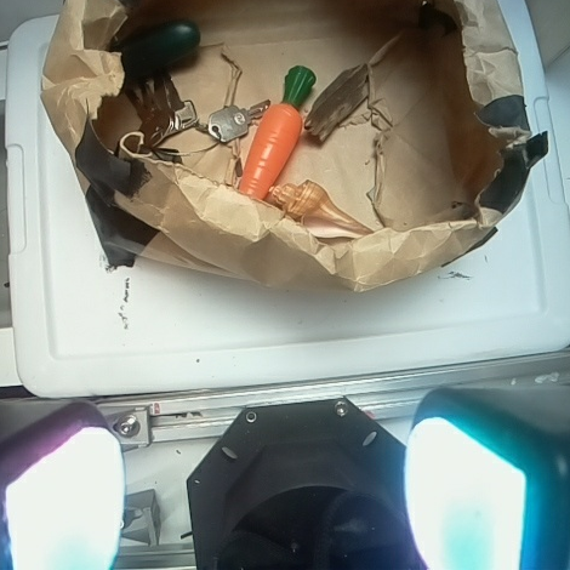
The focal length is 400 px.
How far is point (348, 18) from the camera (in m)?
0.292
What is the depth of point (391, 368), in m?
0.276
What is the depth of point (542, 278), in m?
0.279
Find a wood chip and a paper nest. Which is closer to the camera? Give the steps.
Wood chip: pixel (341, 103), depth ≈ 28.3 cm
Paper nest: pixel (246, 224), depth ≈ 18.1 cm
Comparison: 18.1 < 28.3
Answer: paper nest
